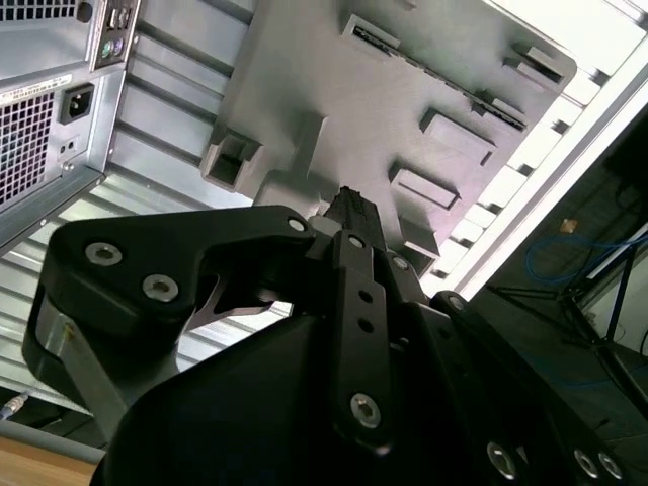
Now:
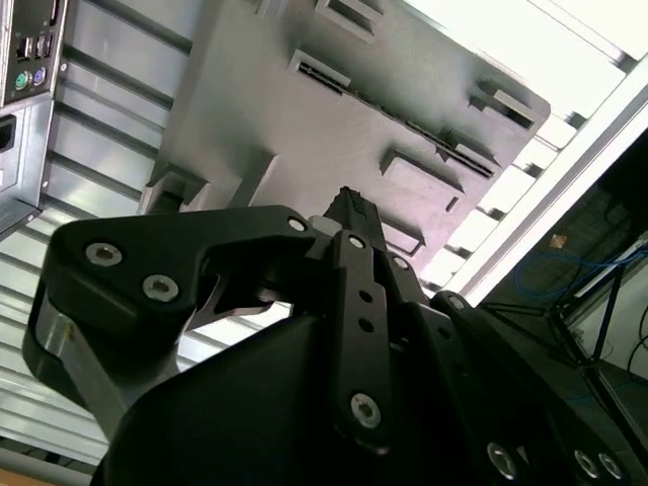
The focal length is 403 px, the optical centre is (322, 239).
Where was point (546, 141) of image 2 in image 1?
[572, 98]
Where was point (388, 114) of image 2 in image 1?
[430, 75]
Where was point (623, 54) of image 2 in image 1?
[643, 14]
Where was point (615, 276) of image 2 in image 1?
[626, 258]
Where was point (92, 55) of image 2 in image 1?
[161, 28]
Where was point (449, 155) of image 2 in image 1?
[485, 110]
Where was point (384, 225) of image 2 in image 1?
[423, 180]
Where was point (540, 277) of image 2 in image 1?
[551, 262]
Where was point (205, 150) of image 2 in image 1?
[260, 114]
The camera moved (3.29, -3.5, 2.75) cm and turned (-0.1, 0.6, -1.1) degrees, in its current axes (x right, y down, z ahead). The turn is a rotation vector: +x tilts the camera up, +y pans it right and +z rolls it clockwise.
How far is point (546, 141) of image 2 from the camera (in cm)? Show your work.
In image 1: (572, 98)
Lens distortion: small
Corrected for the turn = (572, 98) rotated by (0.1, -0.6, 1.1) degrees = (569, 103)
Parallax in y = 103 − 141 = -38 px
Pixels from centre = 103 − 239 = -136 px
Depth = (focal length × move down − pixels from centre × move ahead) / parallax = (403 × (-3.5) − (-136) × 2.75) / (-38) = (-1410.5 − (-374)) / (-38) = -1036.5 / (-38) = 27.3 cm
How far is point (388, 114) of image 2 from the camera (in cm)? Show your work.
In image 1: (430, 75)
Lens distortion: small
Corrected for the turn = (430, 75) rotated by (0.1, -0.6, 1.1) degrees = (429, 77)
Parallax in x = 429 − 388 = 41 px
Pixels from centre = 429 − 322 = 107 px
Depth = (focal length × move right − pixels from centre × move ahead) / parallax = (403 × 3.29 − 107 × 2.75) / 41 = (1325.87 − 294.25) / 41 = 1031.62 / 41 = 25.2 cm
